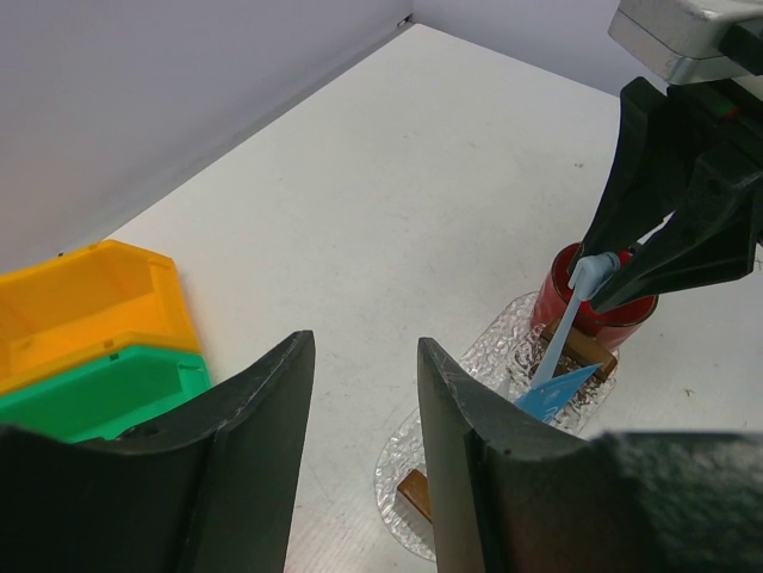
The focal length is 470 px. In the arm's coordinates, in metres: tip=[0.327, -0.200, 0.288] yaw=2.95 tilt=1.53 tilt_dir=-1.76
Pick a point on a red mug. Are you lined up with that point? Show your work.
Red mug: pixel (610, 327)
Going straight down, the gripper lands at: (372, 521)
Offset right in the picture ~ 0.187 m
Offset up in the picture ~ 0.127 m
Picture right, in the arm's axes = (cos(yaw), sin(yaw)) = (cos(2.95), sin(2.95)) = (-0.982, 0.190)
Picture up, in the arm's axes = (-sin(yaw), cos(yaw)) = (-0.190, -0.982)
Move = offset right * picture right + offset up * picture up = 0.187 * (-0.982, 0.190) + 0.127 * (-0.190, -0.982) = (-0.208, -0.089) m
Target = tip + move = (0.327, -0.200) + (-0.208, -0.089) = (0.119, -0.289) m
Distance to move = sqrt((-0.208)**2 + (-0.089)**2) = 0.226 m
Lined up (within 0.02 m)? 0.226 >= 0.02, so no
